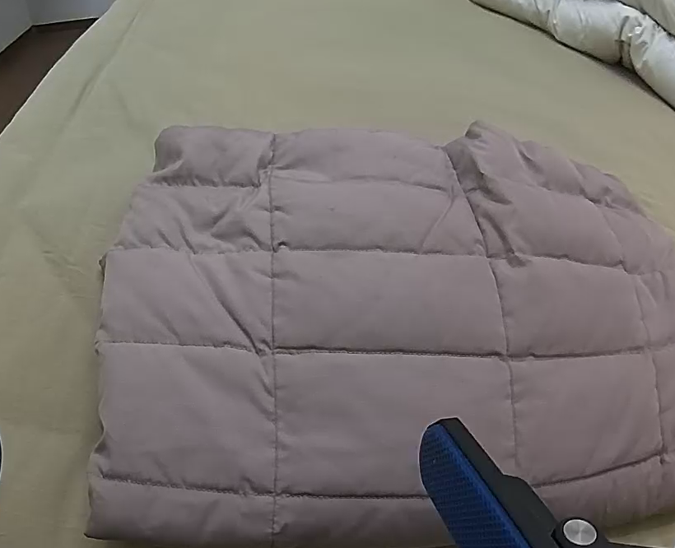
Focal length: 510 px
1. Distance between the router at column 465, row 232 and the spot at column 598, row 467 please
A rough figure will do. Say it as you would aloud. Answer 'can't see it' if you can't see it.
can't see it
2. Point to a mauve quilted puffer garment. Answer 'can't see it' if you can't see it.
column 389, row 341
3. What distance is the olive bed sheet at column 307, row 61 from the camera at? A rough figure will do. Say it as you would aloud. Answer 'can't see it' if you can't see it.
Sixty-five centimetres.
